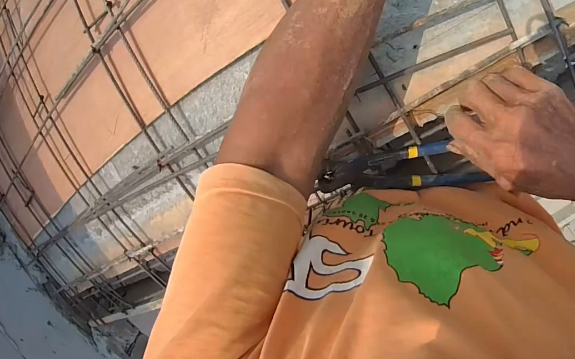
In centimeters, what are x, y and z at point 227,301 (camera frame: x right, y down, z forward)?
(-3.8, 7.0, 18.7)

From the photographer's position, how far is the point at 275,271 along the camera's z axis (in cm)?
20.6

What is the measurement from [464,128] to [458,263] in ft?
0.319

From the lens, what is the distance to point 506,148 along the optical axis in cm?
18.6

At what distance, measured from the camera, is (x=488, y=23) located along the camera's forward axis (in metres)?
0.263

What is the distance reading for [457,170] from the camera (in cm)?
34.0

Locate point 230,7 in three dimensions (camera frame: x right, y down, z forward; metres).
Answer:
(-0.067, -0.168, 0.314)

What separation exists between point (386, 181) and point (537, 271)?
0.195 meters

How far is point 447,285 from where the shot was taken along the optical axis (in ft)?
0.598

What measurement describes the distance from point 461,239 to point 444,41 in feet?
0.640

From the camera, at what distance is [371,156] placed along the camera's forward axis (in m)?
0.345

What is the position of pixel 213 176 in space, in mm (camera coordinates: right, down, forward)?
(-50, -1, 227)

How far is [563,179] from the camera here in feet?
0.564

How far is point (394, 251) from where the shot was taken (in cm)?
21.5

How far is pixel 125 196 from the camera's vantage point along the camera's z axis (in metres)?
0.458

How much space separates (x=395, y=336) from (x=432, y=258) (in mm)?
70
